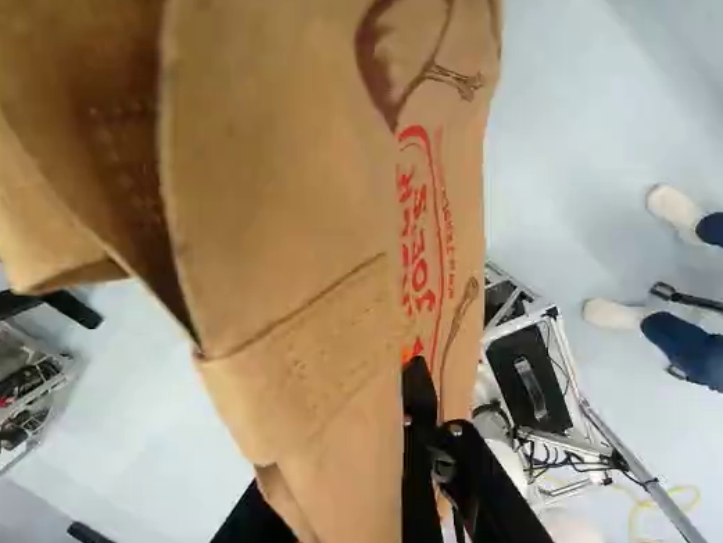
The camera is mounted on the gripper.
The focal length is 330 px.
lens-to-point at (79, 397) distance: 146 cm
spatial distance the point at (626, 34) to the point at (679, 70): 22 cm
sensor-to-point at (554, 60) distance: 105 cm
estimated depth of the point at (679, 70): 103 cm
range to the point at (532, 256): 121 cm
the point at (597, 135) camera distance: 109 cm
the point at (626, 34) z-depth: 102 cm
